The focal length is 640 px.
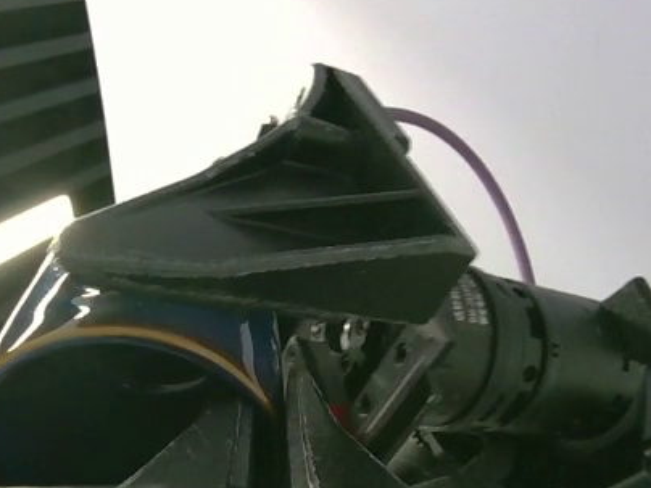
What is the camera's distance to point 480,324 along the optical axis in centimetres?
20.0

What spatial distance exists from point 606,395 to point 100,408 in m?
0.175

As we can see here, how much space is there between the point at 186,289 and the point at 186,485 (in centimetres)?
4.6

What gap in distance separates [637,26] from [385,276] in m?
0.432

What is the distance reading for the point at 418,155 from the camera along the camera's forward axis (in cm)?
57.3

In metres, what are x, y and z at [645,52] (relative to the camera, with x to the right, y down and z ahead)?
(0.226, -0.134, 0.479)

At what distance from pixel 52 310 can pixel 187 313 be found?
0.025 metres

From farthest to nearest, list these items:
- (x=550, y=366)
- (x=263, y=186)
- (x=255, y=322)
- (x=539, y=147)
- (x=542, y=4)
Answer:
(x=539, y=147)
(x=542, y=4)
(x=550, y=366)
(x=263, y=186)
(x=255, y=322)

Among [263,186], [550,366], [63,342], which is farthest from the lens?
[550,366]

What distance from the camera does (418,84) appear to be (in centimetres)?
54.9

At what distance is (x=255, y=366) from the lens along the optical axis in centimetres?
11.7

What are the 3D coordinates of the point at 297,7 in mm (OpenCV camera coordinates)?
(-25, -202, 565)

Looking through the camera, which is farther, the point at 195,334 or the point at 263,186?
the point at 263,186

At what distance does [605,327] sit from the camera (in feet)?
0.785

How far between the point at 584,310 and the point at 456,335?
7.4cm

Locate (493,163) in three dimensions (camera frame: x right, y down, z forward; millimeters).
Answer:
(140, -66, 550)

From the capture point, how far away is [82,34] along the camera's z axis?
2235mm

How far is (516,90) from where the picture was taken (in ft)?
1.711

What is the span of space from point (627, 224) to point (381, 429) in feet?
1.415

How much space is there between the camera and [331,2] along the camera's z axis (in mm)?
553

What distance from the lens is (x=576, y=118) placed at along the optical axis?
0.513m

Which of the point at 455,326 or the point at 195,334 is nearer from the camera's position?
the point at 195,334

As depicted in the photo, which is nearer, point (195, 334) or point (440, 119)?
point (195, 334)
